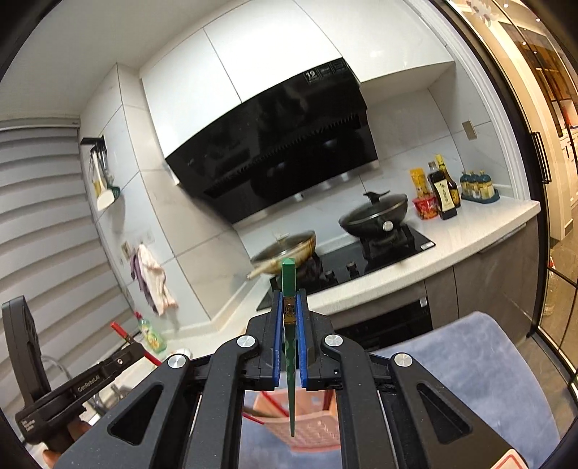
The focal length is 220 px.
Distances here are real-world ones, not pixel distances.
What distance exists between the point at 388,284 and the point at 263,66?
3.163 ft

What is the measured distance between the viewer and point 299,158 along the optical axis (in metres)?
1.03

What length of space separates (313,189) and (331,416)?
3.459 feet

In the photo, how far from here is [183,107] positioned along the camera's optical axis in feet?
2.69

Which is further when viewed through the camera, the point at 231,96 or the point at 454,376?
the point at 231,96

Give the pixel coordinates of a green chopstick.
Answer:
(289, 281)

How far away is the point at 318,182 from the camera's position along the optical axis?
113.0cm

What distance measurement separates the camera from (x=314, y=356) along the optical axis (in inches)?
2.90

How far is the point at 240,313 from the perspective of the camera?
965mm

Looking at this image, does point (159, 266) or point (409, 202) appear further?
point (409, 202)

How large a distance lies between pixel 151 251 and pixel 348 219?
2.799 feet

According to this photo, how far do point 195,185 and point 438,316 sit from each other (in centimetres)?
118.4

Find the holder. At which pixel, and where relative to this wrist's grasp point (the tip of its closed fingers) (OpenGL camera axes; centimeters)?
(314,429), offset (3.7, -25.4, -12.6)

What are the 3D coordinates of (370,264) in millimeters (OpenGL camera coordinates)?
(310, -87, -834)

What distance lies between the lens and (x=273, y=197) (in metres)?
1.18

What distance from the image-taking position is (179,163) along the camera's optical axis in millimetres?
896

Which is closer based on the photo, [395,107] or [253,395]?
[253,395]

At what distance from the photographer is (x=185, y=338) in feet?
2.98

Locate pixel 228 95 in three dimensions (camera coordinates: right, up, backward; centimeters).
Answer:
(-26.5, 62.6, -77.5)
